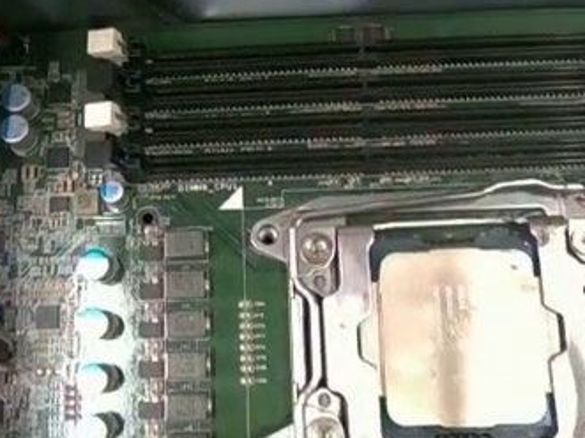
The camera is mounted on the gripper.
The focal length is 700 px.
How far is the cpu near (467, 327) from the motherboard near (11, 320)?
Around 11.9 centimeters
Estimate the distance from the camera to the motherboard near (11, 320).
Around 18.4 centimeters
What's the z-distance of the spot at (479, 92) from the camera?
Around 19.5 centimeters
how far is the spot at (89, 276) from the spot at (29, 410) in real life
Around 3.9 centimeters
